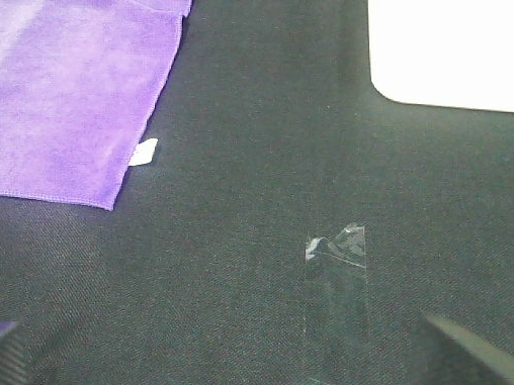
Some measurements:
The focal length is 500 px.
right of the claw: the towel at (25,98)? no
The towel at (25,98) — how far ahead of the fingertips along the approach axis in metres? 0.398 meters
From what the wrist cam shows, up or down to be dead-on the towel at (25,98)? up
